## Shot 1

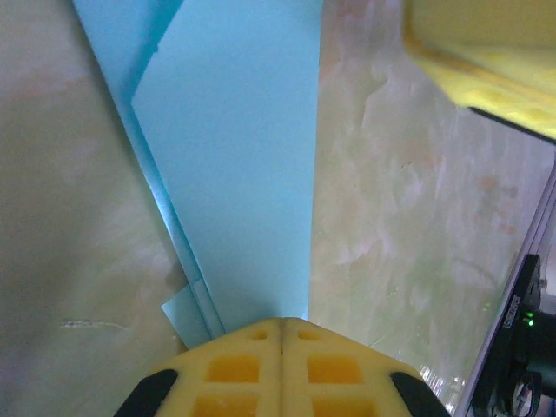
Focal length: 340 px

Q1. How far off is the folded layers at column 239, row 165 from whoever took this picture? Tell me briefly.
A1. 7.7 cm.

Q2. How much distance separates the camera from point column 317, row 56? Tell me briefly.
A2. Roughly 9.5 cm from the viewpoint.

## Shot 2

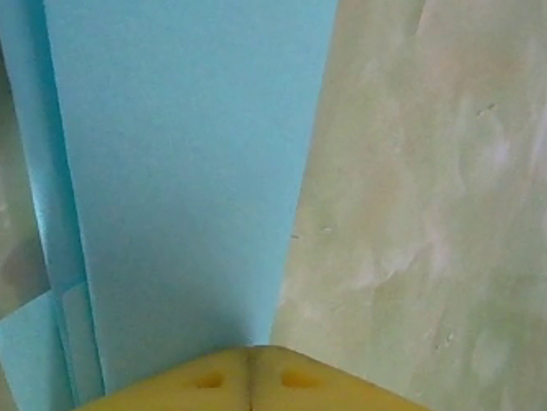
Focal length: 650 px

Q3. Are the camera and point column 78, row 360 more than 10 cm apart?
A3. No

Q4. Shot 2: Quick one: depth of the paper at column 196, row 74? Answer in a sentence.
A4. The paper at column 196, row 74 sits about 8.0 cm away.

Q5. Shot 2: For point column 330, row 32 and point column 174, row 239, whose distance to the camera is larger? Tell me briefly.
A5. Point column 330, row 32.

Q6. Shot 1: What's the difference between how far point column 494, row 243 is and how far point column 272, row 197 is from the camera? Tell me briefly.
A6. 18.4 cm.

